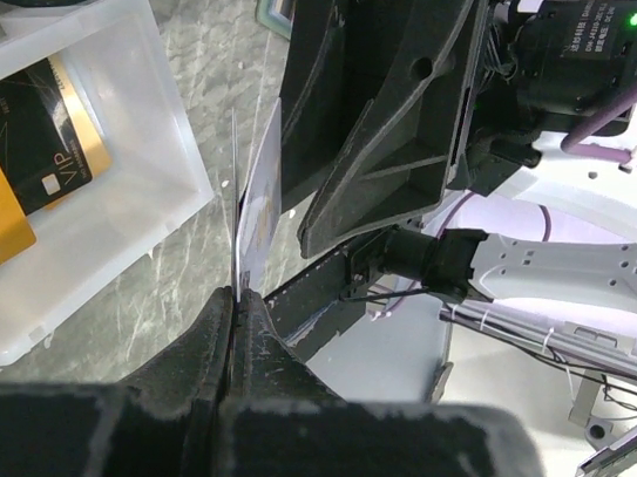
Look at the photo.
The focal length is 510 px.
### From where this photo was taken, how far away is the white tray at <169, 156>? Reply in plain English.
Roughly 11.0 inches from the viewpoint.

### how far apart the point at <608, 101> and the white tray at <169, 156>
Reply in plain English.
I get 8.9 inches.

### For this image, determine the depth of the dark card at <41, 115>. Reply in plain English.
The dark card at <41, 115> sits about 10.7 inches away.

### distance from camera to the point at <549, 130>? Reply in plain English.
12.2 inches from the camera.

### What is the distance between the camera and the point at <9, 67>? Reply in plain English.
The point at <9, 67> sits about 7.4 inches away.

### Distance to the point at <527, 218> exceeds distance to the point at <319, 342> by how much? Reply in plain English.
Estimated 9.8 inches.

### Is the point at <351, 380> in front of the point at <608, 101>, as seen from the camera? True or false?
False.

